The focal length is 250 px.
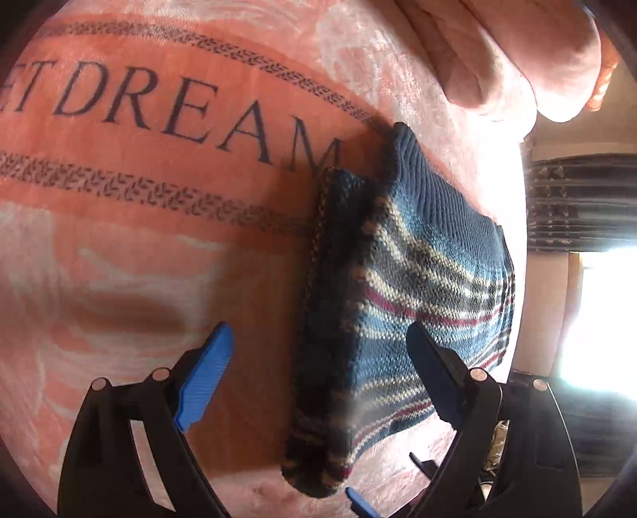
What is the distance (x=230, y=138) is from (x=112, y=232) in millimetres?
83

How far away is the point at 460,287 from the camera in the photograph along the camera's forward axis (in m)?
0.216

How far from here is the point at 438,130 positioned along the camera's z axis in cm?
25.7

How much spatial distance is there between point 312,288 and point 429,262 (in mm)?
101

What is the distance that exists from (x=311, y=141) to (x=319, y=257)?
0.080 m

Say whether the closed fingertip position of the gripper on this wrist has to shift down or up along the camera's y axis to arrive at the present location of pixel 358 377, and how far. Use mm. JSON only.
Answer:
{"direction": "down", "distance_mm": 34}

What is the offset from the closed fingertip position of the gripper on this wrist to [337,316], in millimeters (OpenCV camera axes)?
(10, -2, 9)

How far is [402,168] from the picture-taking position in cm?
16.7

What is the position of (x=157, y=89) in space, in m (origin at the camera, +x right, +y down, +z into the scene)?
(-0.094, -0.098, 0.090)

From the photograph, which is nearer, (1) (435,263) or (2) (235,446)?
(2) (235,446)

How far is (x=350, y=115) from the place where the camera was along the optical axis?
171 mm

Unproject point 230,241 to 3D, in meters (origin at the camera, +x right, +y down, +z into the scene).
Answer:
(-0.049, -0.011, 0.127)

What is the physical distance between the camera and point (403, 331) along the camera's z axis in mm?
168

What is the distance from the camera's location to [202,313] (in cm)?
12.0

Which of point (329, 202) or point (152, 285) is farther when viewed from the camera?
point (329, 202)

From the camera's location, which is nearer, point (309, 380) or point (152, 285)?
point (152, 285)

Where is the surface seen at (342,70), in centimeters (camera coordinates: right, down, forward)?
(1.9, -16.6, 16.5)

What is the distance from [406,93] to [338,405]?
0.988 ft

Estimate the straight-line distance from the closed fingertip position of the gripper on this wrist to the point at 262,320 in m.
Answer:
0.036

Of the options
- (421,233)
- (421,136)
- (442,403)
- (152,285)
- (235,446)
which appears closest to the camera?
(442,403)

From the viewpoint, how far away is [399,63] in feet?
0.706

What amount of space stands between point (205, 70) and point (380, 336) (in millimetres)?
204

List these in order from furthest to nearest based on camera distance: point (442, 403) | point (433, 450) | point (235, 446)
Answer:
point (433, 450) → point (235, 446) → point (442, 403)

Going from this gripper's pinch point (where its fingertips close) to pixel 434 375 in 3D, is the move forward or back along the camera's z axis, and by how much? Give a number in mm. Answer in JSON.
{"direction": "back", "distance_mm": 46}

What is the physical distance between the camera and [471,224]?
25.5 cm

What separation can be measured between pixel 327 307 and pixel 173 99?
0.154 m

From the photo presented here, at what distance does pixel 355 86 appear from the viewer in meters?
0.173
